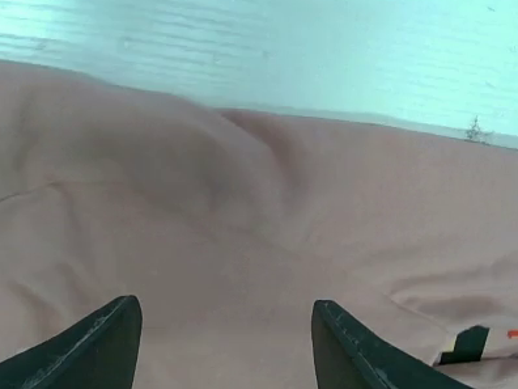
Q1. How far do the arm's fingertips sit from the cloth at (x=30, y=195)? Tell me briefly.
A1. Measured from the fingertips, the cloth at (x=30, y=195) is 104 mm away.

